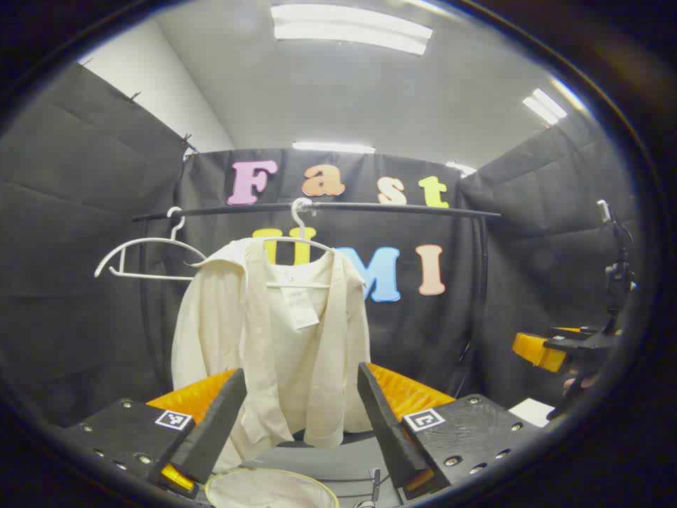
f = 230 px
I'd like the distance from the camera to the spot at (344, 401). Give it in feet. Answer in JSON.
=> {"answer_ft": 1.4}
how far between the cream long-sleeved shirt at (273, 339) and the spot at (344, 401)
Give it in feet. Answer in JSON.
=> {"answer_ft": 0.9}
How far away from the viewer does the cream long-sleeved shirt at (273, 339) sit (feet)? Answer in JSON.
=> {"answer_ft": 1.3}
Relative to the camera, is the spot at (327, 90) farther off than the spot at (171, 287)? Answer in JSON.
=> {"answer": true}
